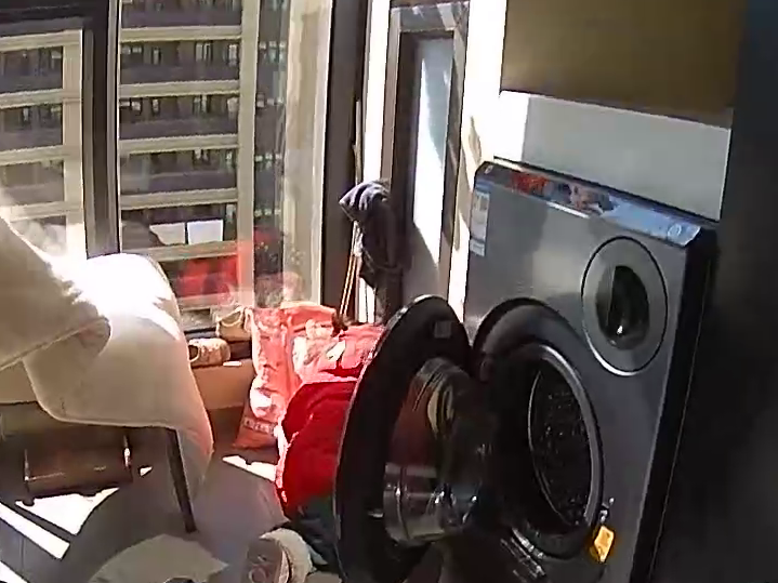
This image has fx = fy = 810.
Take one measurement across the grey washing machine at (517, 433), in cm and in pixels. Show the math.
True span ≈ 43.3 cm
Opposite edges: (353, 399), (671, 465)
Apparent span = √((671 − 353)² + (465 − 399)²) = 325 px
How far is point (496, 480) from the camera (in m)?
1.43
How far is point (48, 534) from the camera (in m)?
1.65
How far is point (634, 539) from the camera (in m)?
1.10
